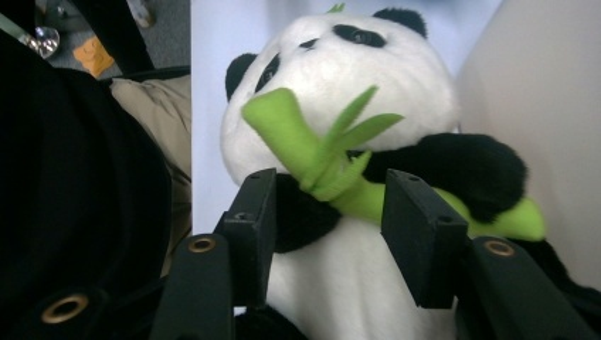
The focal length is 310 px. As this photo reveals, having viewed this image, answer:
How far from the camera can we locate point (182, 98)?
0.370m

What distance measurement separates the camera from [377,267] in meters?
0.115

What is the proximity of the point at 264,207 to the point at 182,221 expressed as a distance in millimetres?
320

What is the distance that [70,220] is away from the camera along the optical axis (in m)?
0.266

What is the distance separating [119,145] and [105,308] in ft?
1.014

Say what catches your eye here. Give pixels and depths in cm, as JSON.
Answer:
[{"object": "green bamboo stalk", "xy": [319, 150], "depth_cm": 10.7}]

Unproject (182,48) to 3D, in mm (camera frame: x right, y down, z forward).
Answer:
(-428, -439, 1111)

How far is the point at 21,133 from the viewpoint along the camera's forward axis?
0.269m

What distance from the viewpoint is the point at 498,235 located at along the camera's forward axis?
0.358 ft

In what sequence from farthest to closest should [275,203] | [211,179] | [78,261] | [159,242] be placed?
[159,242], [78,261], [211,179], [275,203]

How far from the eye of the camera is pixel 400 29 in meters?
0.167

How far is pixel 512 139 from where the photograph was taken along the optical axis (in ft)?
0.557

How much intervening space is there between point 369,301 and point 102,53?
133.5cm

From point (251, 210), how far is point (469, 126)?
0.644ft

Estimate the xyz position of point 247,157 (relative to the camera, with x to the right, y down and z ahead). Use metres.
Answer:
(-0.026, -0.006, 0.152)

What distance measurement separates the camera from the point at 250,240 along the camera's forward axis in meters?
0.072

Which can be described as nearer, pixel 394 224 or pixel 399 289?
pixel 394 224
